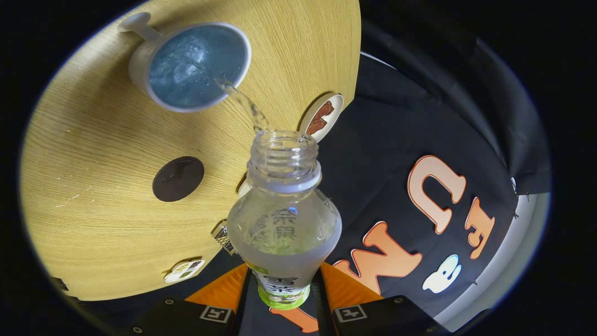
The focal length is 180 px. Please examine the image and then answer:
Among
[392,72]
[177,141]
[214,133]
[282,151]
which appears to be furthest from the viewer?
[392,72]

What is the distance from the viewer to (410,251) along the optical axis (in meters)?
0.540

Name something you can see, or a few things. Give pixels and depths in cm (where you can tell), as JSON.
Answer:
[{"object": "cup", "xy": [191, 67]}, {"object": "thin stream", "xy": [247, 106], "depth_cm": 28.7}, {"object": "wooden table", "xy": [102, 201]}, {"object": "dark round coaster", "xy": [178, 179], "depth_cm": 26.2}]

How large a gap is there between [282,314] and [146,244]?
63.9 centimetres

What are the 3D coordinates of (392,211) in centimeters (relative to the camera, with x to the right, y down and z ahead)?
(35.7, 17.7, 60.5)

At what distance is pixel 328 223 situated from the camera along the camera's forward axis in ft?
0.272

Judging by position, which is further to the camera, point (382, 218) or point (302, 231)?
point (382, 218)

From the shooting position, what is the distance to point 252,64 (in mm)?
226

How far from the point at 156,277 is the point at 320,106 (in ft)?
2.583

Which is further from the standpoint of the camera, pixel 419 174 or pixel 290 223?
pixel 419 174

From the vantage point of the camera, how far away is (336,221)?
3.45 inches

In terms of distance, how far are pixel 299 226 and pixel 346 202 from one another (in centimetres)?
59.8

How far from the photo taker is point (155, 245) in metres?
0.291

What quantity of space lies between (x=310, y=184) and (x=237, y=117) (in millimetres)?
263

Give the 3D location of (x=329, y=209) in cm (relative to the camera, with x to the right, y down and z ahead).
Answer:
(1.6, 2.3, 8.7)

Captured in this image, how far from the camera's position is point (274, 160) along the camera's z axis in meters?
0.069

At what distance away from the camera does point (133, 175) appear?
0.586 feet

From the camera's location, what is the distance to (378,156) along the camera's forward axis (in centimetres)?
68.3
